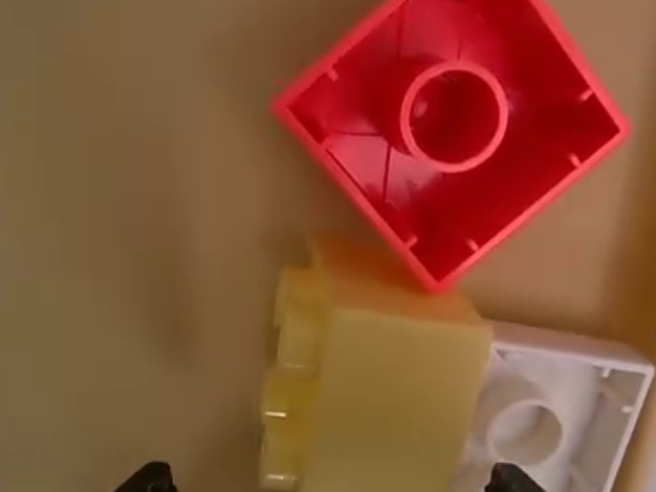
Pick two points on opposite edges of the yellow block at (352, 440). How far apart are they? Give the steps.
True size: about 2.8 cm
Edges: (263, 418), (455, 467)
Size in the image = sqrt((455 - 263)^2 + (467 - 418)^2) = 198 px
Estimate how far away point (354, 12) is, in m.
0.096
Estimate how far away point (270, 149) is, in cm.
10.0
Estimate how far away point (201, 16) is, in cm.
9.4
